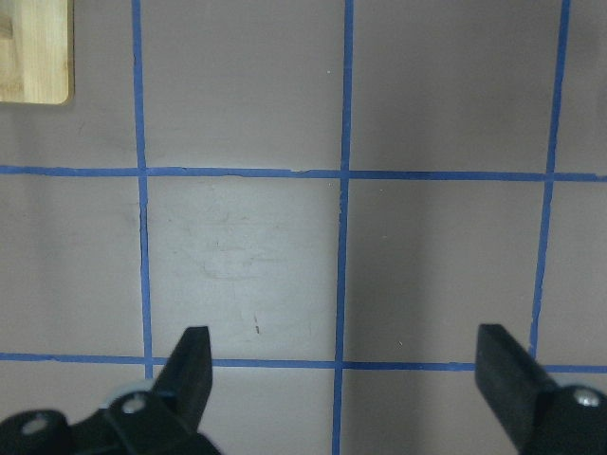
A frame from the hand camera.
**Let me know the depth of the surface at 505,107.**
The estimated depth of the surface at 505,107 from the camera is 50.2 cm.

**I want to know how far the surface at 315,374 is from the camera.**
From where the picture was taken, the surface at 315,374 is about 53.2 cm away.

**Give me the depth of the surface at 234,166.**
The surface at 234,166 appears at a camera distance of 50.9 cm.

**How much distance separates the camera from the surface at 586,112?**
The distance from the camera to the surface at 586,112 is 50.7 cm.

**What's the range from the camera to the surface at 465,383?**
In camera coordinates, the surface at 465,383 has a depth of 53.2 cm.

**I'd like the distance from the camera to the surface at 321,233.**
The range from the camera to the surface at 321,233 is 51.6 cm.

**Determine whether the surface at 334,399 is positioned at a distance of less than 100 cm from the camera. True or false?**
true

